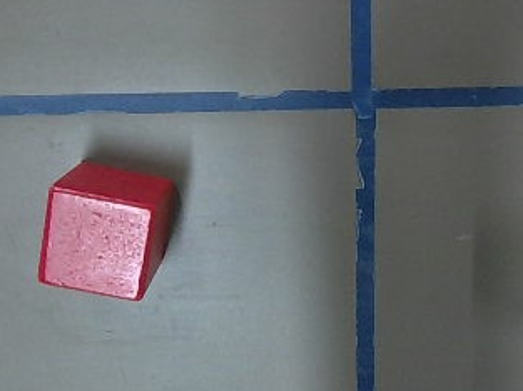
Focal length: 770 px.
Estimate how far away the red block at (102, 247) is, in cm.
38.5
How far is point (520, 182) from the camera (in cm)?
39.8
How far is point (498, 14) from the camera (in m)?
0.380
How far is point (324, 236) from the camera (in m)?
0.406
